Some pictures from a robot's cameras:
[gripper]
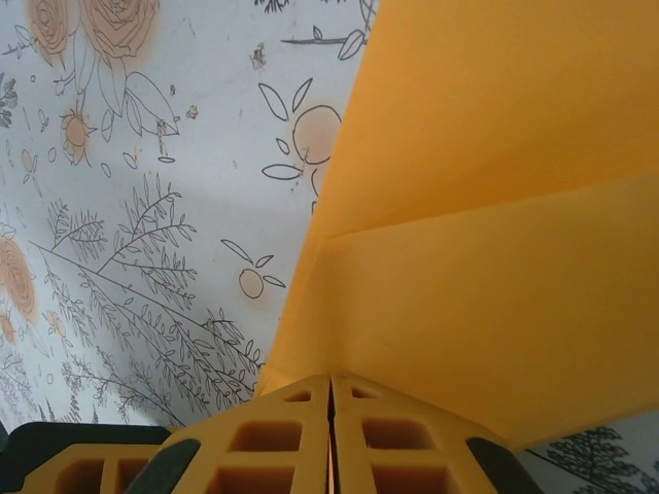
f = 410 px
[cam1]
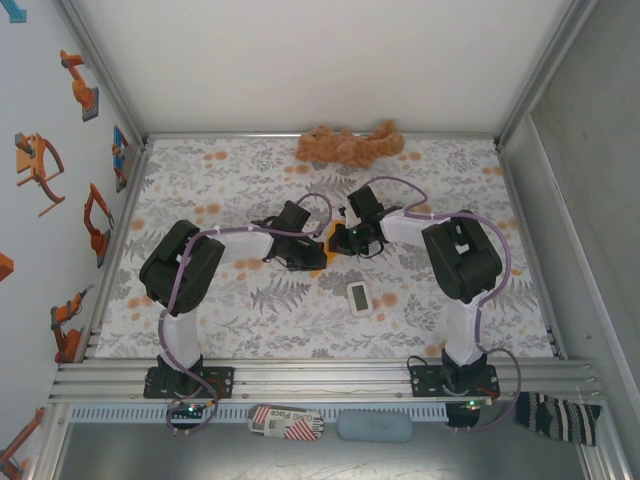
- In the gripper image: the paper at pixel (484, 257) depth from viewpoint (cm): 6.4
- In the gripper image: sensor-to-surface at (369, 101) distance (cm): 7.2
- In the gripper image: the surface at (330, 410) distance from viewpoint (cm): 7.6
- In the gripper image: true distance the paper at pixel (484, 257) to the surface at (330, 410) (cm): 4.0
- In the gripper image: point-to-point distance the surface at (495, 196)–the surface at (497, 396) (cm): 3.3
